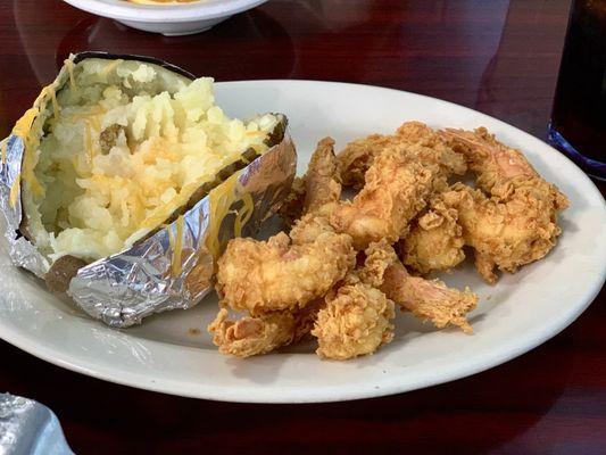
**What distance is there between the fried shrimp @ x=506, y=206 and the surface at x=243, y=360? Roughly is fine.**
146 mm

**In the actual world, the surface at x=73, y=329 is how far from the surface at x=60, y=126? Roughly is fine.**
104 mm

**How far from the camera would you say the fried shrimp @ x=506, y=206 is? Roughly is fine.**
550 mm

**please estimate depth for the surface at x=113, y=10
Roughly is fine.**
702 mm

**Find the depth of the surface at x=60, y=126. Roughly is fine.**
552 mm

**Can you tell how far the surface at x=73, y=329 is from the camera? Roughly is fine.**
501 mm

**How much distance separates the camera from the surface at x=243, y=360? Roughly is fine.**
493 mm

